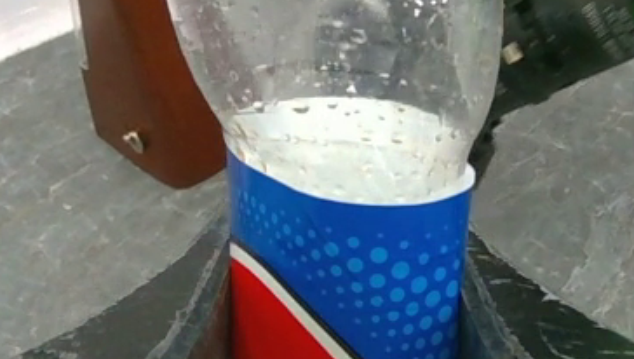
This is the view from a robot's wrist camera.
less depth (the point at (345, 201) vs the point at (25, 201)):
the point at (345, 201)
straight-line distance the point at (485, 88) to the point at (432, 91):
1.3 cm
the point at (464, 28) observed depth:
9.7 cm
